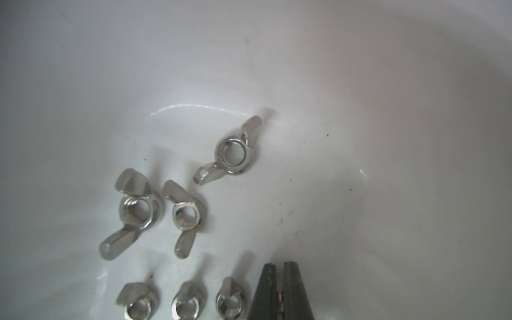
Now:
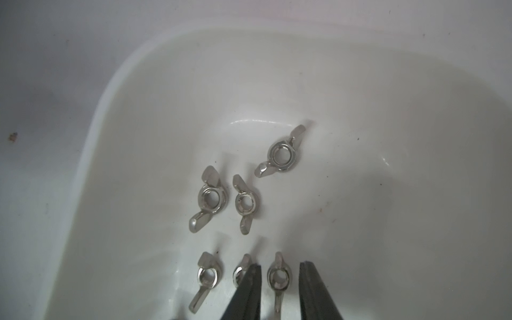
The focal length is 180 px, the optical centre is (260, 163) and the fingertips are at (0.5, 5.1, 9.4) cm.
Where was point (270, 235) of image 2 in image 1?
[220, 252]
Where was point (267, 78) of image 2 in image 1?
[209, 47]
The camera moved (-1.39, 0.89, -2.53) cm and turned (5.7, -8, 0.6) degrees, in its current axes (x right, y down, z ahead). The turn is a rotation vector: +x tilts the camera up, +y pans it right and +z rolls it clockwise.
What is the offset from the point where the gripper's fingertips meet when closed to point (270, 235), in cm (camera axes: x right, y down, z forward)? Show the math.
In image 1: (220, 252)
Lens distortion: small
With the camera's turn undone = (220, 252) rotated by (-5.7, 8, -0.6) degrees = (245, 274)
Shift in y = 274 - 235 = 39 px
Pixels from centre = 274 - 163 = 111 px
Depth = (focal length * move down - pixels from centre * move ahead) / shift = (180 * 0.89 - 111 * (-2.53)) / 39 = (160.2 - (-280.83)) / 39 = 441.03 / 39 = 11.3 cm
Right of the camera ~ 0.6 cm
Down from the camera ~ 4.2 cm
From the fingertips = (right, down, depth) - fingertips = (0.6, 4.2, 11.3) - (0.5, 5.1, 9.4) = (0.1, -0.9, 1.9) cm
Between the fingers? no
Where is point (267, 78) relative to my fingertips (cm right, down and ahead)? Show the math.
In image 1: (209, 47)
Lens distortion: small
With the camera's turn undone = (209, 47) rotated by (-5.7, 8, -0.6) degrees = (236, 74)
Shift in x = 236 - 267 = -31 px
Pixels from centre = 236 - 260 = -24 px
Depth = (focal length * move right - pixels from centre * move ahead) / shift = (180 * (-1.39) - (-24) * (-2.53)) / (-31) = (-250.2 - 60.72) / (-31) = -310.92 / (-31) = 10.0 cm
Right of the camera ~ 0.4 cm
Down from the camera ~ -4.4 cm
From the fingertips = (right, down, depth) - fingertips = (0.4, -4.4, 10.0) - (0.5, 5.1, 9.4) = (-0.1, -9.5, 0.6) cm
Between the fingers? no
